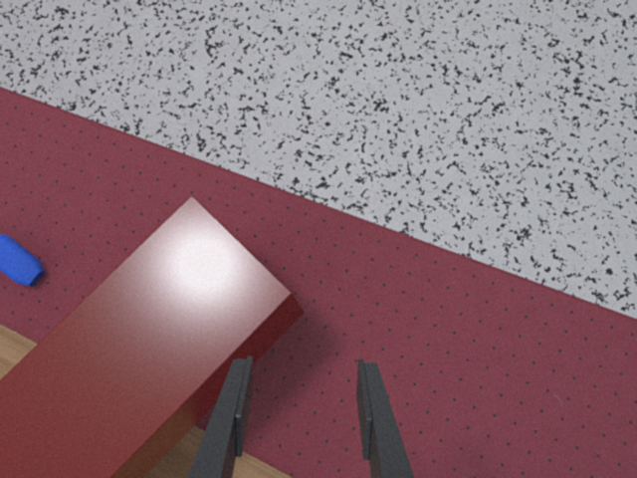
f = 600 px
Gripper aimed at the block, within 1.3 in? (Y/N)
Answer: N.
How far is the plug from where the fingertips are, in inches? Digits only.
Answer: 8.1
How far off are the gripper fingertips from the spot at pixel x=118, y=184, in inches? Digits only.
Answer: 8.0
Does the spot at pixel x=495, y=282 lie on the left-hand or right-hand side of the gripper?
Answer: right
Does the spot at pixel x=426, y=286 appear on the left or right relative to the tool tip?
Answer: right
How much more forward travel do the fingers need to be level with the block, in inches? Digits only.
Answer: 2.6
